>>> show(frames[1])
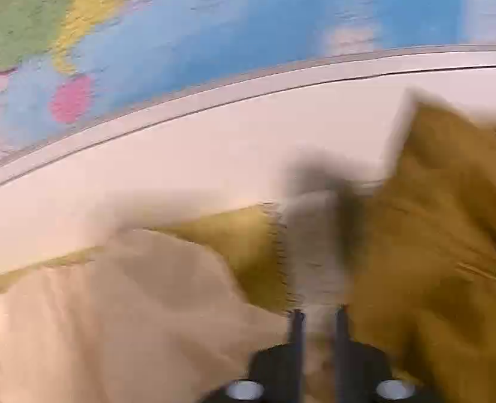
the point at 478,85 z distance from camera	0.272 meters
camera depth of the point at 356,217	0.328 meters
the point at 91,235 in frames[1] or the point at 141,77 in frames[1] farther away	the point at 91,235 in frames[1]
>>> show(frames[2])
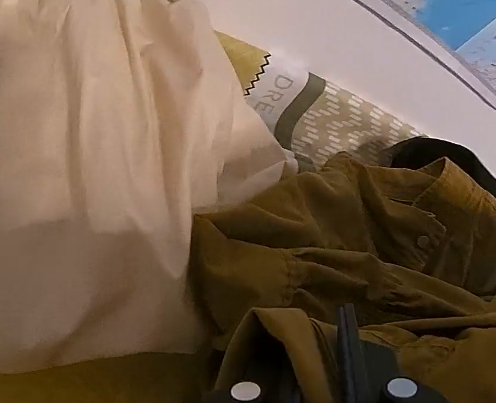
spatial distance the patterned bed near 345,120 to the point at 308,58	0.089 meters
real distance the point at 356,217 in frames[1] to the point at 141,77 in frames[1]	0.220 meters
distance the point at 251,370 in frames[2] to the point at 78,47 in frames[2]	0.164 meters
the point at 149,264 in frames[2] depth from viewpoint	0.151 meters
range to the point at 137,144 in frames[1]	0.272 meters
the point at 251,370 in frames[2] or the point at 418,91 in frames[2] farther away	the point at 418,91 in frames[2]
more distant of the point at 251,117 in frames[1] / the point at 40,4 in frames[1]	the point at 251,117 in frames[1]
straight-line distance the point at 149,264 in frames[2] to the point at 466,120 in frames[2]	0.431 meters
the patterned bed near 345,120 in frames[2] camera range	0.391 meters
